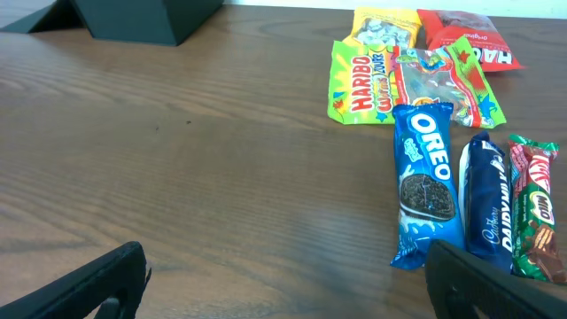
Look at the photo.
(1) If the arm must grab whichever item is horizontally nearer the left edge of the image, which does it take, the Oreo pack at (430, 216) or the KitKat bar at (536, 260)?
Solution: the Oreo pack
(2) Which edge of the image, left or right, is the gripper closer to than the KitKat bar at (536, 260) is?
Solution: left
